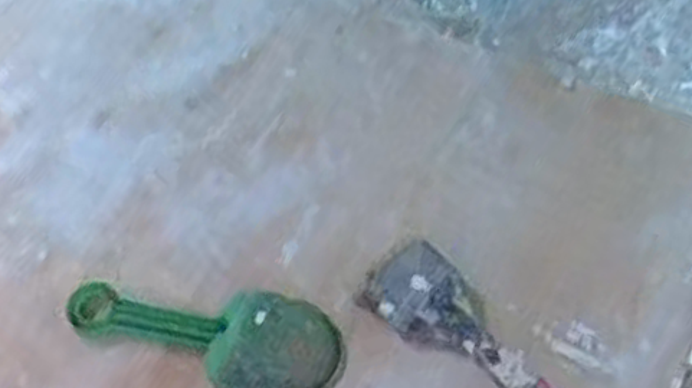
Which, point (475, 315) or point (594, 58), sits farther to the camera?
point (594, 58)

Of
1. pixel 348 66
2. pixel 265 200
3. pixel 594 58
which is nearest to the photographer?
pixel 265 200

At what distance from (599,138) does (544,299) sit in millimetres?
157

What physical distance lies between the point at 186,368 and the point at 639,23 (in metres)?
1.502

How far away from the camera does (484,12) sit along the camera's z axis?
2024 millimetres

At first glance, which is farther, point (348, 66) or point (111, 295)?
point (348, 66)

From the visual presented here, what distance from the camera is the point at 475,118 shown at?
2.570ft

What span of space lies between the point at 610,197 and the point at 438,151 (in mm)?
131

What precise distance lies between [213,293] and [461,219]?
182 millimetres

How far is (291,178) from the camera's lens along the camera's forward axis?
29.25 inches

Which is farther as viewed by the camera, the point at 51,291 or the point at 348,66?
the point at 348,66

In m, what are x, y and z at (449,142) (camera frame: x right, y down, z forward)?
(0.079, -0.039, 0.767)

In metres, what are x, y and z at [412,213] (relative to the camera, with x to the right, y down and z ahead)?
(0.047, 0.014, 0.717)

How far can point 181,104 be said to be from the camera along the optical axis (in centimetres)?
78.9

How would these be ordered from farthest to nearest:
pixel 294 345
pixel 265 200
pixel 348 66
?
pixel 348 66 > pixel 265 200 > pixel 294 345

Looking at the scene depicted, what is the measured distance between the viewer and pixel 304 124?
0.779 metres

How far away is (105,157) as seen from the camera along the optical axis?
759 mm

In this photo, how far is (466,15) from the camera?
2.048 meters

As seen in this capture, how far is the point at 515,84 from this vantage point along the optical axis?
31.79 inches

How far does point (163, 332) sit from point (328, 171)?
6.91 inches

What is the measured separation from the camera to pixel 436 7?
81.25 inches

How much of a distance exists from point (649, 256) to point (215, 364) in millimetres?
311

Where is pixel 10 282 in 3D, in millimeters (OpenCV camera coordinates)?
(-233, 62, 699)
